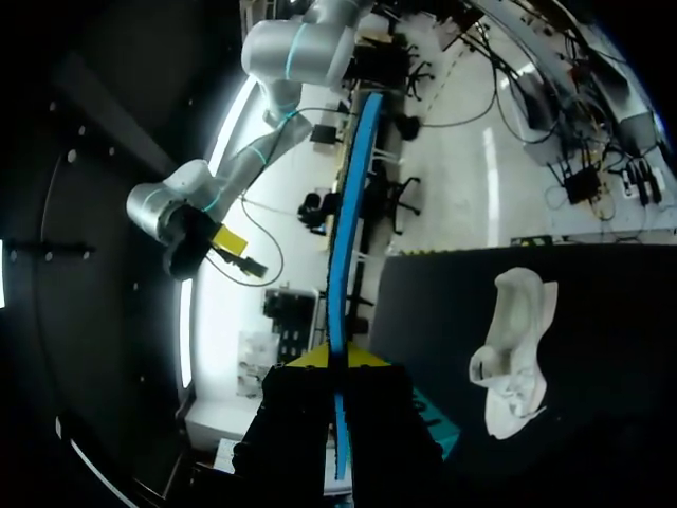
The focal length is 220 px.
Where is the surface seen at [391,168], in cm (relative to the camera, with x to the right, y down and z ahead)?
(73.7, -127.8, 290.2)

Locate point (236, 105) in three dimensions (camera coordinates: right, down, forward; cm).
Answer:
(-154.6, -231.8, 249.9)

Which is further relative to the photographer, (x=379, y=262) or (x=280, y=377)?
(x=379, y=262)

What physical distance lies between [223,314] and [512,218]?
11.330 ft

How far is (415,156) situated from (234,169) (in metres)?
2.379

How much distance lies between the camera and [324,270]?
3202mm

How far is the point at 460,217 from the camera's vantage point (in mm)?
1497

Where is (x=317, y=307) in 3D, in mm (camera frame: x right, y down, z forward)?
(-263, 580, 2673)

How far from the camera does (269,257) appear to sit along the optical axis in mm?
3035

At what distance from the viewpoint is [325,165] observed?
321.9 centimetres

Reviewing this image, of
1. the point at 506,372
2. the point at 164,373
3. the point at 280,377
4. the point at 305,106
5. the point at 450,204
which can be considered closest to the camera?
the point at 280,377

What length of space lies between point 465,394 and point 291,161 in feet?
11.271

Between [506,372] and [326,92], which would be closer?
[506,372]

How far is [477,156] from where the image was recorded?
52.30 inches

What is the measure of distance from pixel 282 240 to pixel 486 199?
2.569 m

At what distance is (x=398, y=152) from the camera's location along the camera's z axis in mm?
2766

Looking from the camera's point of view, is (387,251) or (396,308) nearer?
(396,308)

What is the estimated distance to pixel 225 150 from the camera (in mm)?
2909

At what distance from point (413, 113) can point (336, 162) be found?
129.8 centimetres

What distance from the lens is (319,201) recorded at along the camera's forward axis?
1976 millimetres

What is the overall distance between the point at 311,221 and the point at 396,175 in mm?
1306

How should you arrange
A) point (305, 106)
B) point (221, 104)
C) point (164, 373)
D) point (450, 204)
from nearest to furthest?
point (450, 204)
point (164, 373)
point (221, 104)
point (305, 106)

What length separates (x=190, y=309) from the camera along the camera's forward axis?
2789 mm
